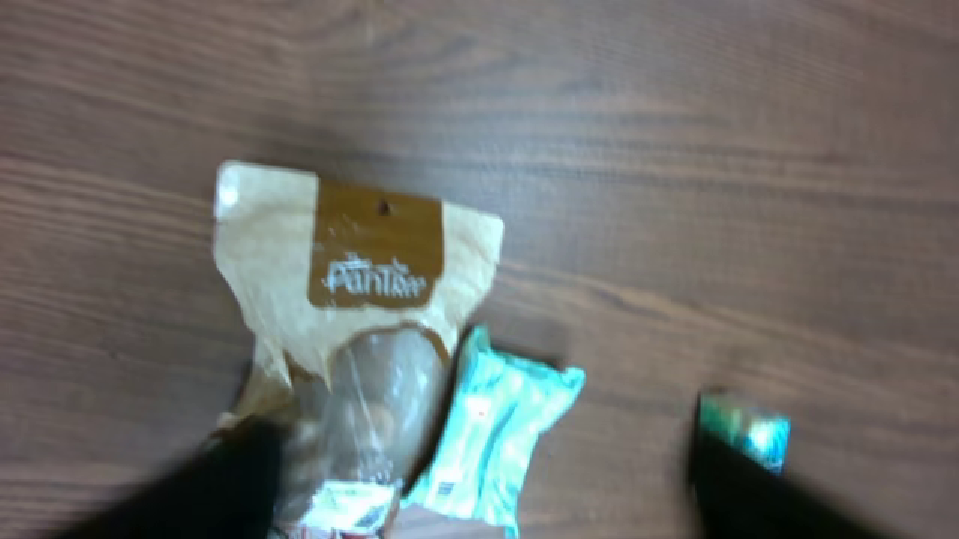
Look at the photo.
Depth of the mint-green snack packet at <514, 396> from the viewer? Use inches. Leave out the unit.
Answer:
10.8
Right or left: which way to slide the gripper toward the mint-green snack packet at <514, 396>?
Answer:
right
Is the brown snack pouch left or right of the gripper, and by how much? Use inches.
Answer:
2.3 to the left
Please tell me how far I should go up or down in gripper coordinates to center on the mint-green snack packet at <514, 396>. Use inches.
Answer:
4.4 down
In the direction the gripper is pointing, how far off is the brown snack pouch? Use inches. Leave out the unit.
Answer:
5.6
